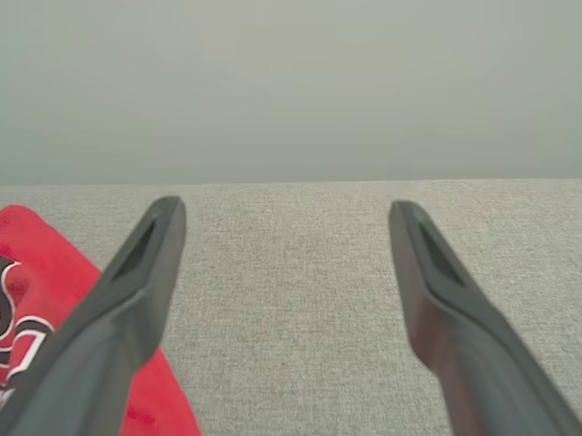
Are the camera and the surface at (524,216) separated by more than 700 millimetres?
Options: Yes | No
No
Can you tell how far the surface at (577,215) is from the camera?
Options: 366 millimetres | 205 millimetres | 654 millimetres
366 millimetres
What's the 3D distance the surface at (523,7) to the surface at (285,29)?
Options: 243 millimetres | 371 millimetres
243 millimetres
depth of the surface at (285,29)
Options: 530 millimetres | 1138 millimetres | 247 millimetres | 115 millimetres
530 millimetres
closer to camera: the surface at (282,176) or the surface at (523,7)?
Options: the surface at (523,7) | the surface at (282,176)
the surface at (523,7)
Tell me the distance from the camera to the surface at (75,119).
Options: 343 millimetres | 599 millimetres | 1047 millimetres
599 millimetres
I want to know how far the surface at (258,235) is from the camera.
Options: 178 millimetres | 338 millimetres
338 millimetres
